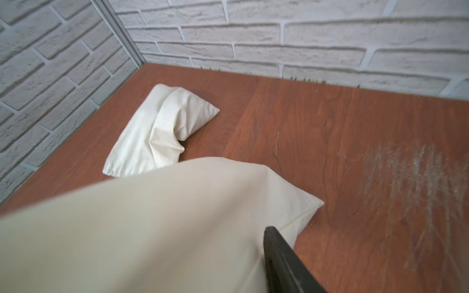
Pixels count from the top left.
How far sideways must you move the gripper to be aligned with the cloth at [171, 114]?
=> 115 millimeters left to line up with the cloth at [171, 114].
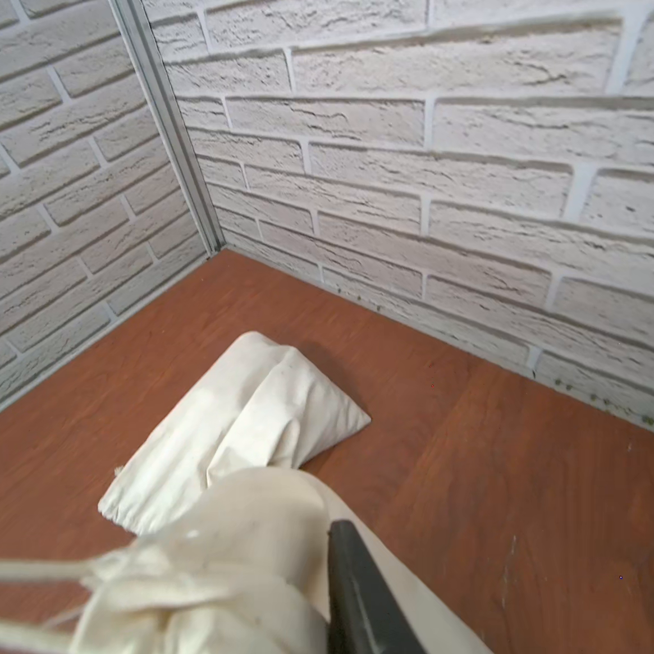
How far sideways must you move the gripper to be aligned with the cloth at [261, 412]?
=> 30 millimeters left to line up with the cloth at [261, 412].
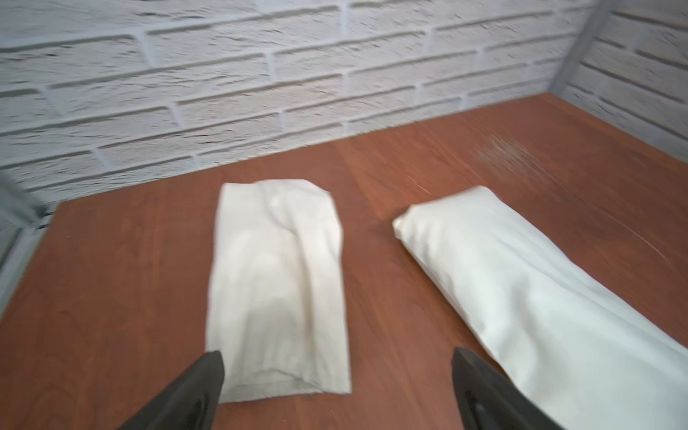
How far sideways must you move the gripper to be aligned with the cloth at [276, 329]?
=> 61 millimeters left to line up with the cloth at [276, 329].
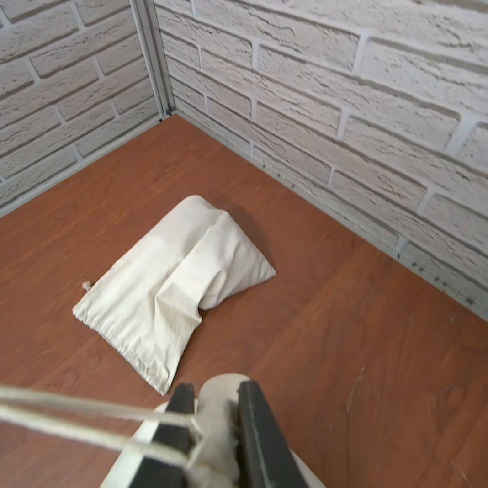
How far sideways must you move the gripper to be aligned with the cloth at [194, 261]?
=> 37 millimeters left to line up with the cloth at [194, 261].
